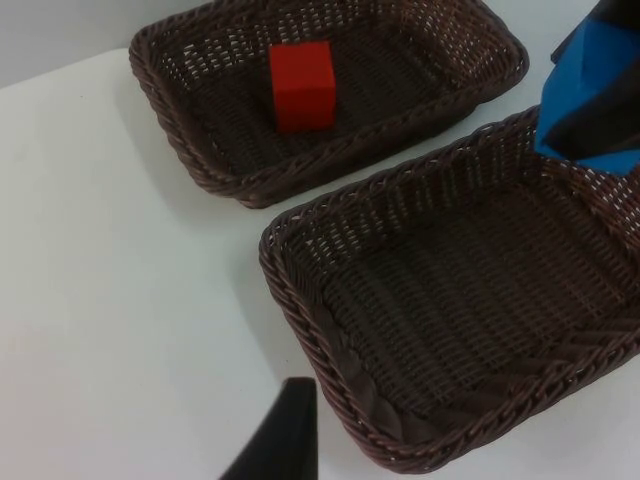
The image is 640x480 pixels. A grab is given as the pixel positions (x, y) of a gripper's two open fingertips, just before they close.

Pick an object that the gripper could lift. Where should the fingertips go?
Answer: [[260, 96], [343, 89]]

